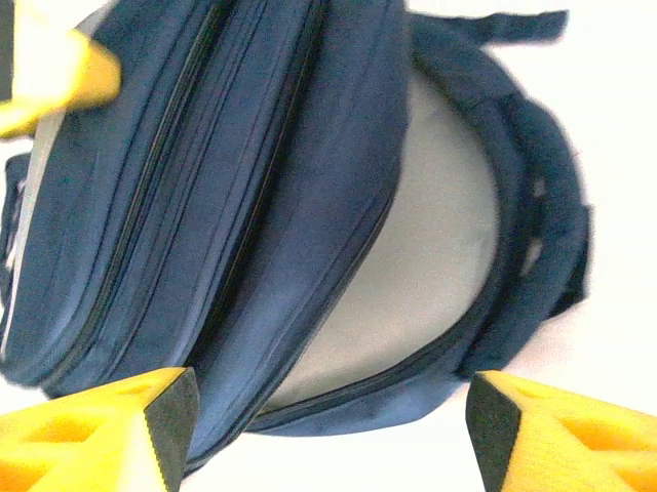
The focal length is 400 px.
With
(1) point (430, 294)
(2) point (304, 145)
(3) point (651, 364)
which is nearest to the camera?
(2) point (304, 145)

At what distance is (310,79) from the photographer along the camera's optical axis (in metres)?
0.151

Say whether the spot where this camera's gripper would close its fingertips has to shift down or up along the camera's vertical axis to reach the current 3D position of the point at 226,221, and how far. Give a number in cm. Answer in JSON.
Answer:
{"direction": "up", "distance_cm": 4.2}

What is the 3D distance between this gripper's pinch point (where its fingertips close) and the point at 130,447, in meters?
0.044

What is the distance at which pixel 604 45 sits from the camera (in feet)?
0.836

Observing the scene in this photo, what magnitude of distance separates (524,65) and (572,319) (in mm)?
174

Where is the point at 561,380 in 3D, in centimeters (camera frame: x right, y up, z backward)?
(13.1, -7.5, -22.3)

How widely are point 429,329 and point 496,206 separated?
0.089 meters

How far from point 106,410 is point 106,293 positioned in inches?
3.77

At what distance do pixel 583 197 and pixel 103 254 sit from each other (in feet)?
0.805

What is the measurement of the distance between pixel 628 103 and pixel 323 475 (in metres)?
0.306

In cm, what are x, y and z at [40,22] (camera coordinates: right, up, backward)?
(-10.5, 8.3, -14.7)

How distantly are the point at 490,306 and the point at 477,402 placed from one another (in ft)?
0.516

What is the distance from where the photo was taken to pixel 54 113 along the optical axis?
171 mm

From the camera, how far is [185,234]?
150 millimetres

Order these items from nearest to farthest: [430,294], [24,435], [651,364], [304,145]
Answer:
[24,435] → [304,145] → [651,364] → [430,294]

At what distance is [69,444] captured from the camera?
0.199 feet

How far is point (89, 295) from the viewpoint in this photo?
15.3 centimetres

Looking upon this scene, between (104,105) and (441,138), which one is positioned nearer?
(104,105)

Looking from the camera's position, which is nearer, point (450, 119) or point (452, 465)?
point (452, 465)

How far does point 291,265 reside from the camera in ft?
0.479

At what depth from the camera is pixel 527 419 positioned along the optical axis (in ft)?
0.224

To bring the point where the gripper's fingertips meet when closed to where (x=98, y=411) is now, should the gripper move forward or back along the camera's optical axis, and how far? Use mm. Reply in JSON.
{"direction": "back", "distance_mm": 23}

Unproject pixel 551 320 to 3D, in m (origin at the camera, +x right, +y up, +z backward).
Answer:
(0.131, -0.043, -0.233)

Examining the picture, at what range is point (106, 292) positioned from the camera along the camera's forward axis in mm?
154

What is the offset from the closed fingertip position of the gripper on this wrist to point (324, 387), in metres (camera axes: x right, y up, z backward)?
(-0.003, -0.066, -0.188)

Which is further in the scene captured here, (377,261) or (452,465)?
(377,261)
